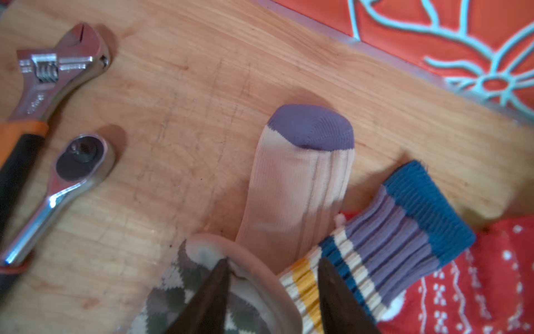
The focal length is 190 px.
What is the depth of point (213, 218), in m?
0.14
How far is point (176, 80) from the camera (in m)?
0.16
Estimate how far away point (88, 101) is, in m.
0.15
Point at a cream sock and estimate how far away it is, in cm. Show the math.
Position in the image: (304, 151)
Edges: (251, 178), (341, 201)
Apparent size = sqrt((341 - 251)^2 + (201 - 178)^2) = 93 px
Physical size ≈ 7.4 cm
Depth = focal length * physical size / apparent size = 190 * 7.4 / 93 = 15.1 cm
